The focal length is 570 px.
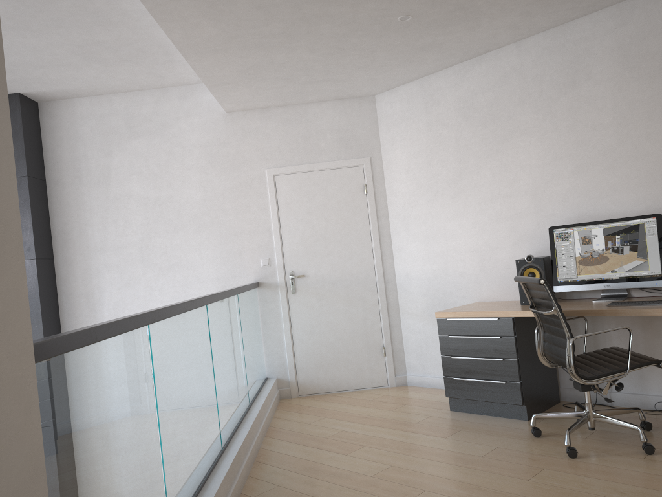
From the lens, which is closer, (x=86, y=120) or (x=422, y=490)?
(x=422, y=490)

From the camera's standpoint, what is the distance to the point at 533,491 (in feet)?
9.11

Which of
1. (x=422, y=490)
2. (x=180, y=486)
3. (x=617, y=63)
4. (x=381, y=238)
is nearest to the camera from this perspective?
(x=180, y=486)

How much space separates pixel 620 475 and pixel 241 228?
11.9 feet

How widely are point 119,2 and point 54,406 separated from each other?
2982mm

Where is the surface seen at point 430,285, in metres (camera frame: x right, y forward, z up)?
(0.87, 5.03, -0.32)

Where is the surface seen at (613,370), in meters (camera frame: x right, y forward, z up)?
(1.55, 3.16, -0.67)

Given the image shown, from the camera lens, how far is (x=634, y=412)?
149 inches

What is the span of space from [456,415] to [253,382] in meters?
1.58

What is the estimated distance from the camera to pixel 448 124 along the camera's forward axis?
4.79 meters

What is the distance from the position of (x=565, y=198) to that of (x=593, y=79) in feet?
2.72

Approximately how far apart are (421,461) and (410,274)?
211cm

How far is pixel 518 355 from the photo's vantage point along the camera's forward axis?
385 centimetres

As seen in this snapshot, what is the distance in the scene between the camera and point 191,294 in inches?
210

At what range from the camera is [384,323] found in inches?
208

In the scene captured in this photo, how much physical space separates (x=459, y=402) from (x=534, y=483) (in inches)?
53.8

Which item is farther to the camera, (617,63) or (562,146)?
(562,146)

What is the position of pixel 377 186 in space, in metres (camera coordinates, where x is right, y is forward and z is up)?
(0.44, 5.32, 0.58)

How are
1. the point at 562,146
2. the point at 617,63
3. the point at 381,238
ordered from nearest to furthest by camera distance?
the point at 617,63
the point at 562,146
the point at 381,238

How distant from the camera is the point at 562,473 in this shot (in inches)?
116

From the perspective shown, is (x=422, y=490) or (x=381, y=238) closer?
(x=422, y=490)

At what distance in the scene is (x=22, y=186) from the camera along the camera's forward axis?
5.05m

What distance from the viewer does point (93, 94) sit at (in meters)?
5.32
